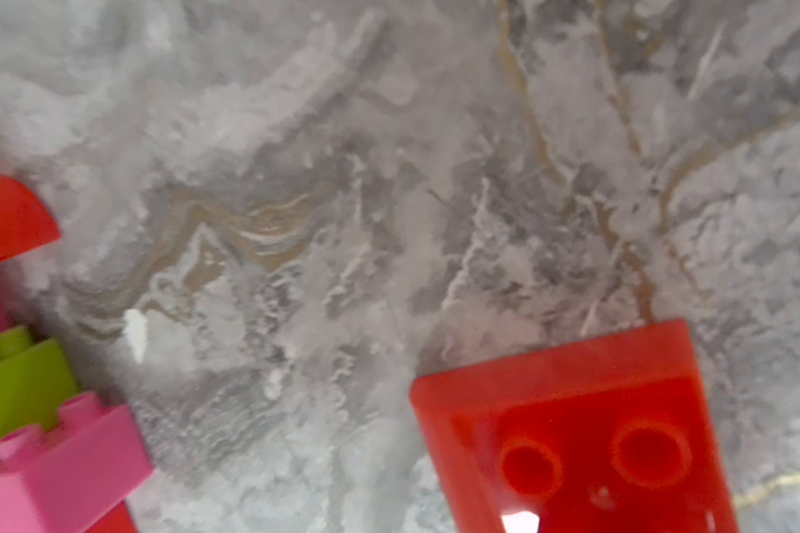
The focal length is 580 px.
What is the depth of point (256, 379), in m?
0.13
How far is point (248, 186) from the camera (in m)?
0.11
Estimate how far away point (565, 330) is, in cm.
9.8
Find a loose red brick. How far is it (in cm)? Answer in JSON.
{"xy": [580, 460], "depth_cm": 8.3}
